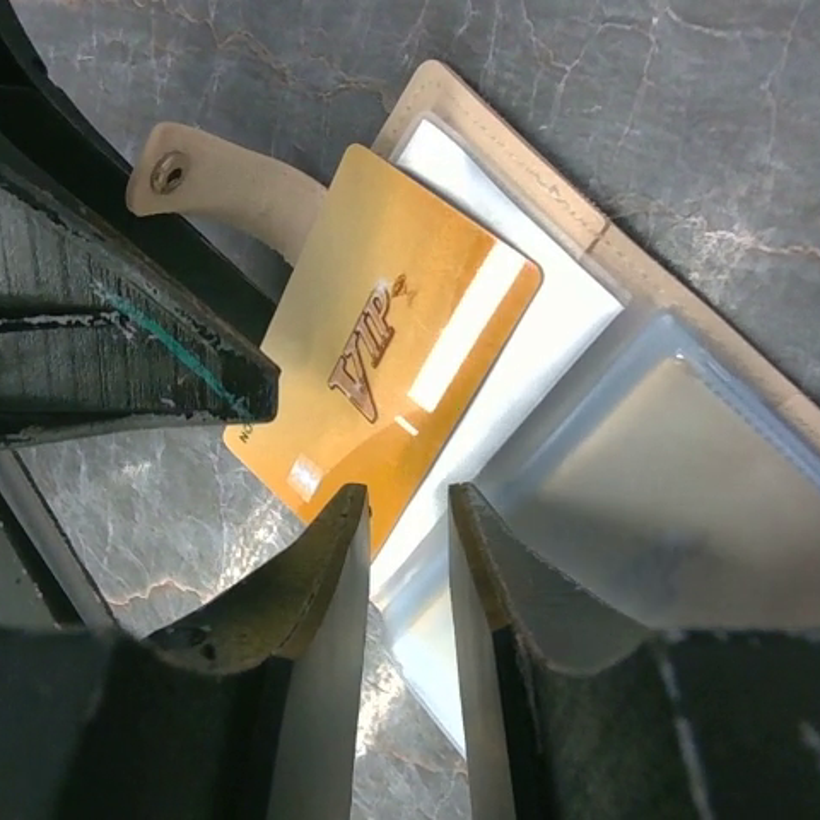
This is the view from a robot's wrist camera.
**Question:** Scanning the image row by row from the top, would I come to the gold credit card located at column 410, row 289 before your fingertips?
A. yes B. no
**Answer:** A. yes

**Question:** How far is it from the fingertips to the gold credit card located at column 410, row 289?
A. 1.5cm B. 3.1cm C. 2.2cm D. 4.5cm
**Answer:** D. 4.5cm

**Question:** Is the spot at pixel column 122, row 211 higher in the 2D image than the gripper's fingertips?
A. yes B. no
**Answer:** A. yes

